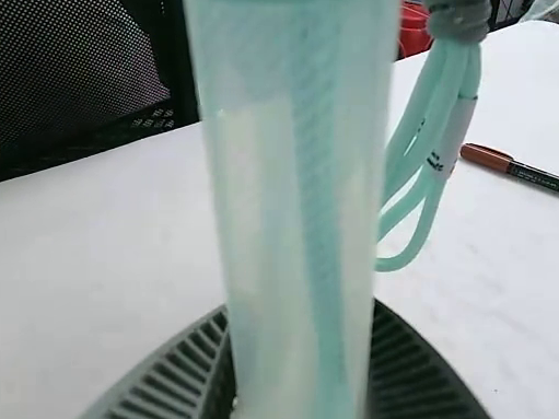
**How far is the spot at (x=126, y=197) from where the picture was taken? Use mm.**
Maybe 387 millimetres.

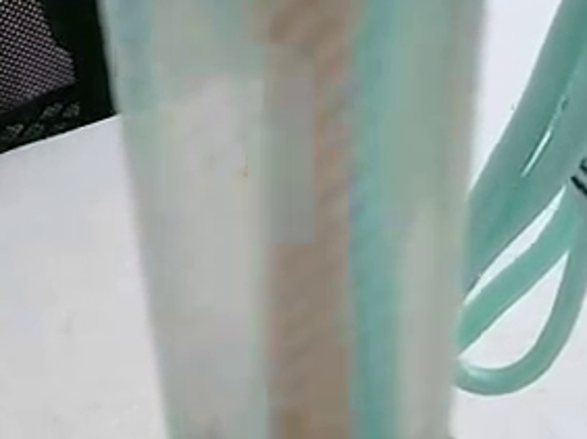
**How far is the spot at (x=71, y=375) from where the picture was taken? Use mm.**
Maybe 325 millimetres.

